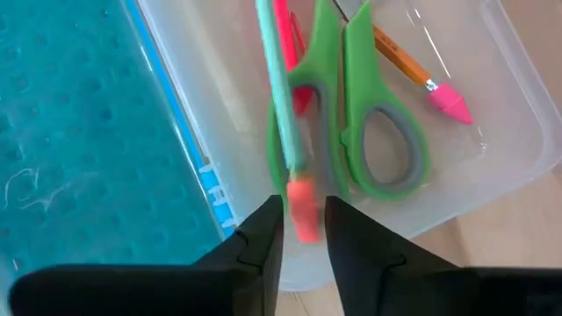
After the wrist spins the camera half a turn around its viewing axis, where would the teal lid at (79, 132) be relative to the orange pencil at (413, 75): right or left?
right
If I push the orange pencil at (413, 75) from its left side, will it move toward the centre or away from the centre of the photo?
away from the centre
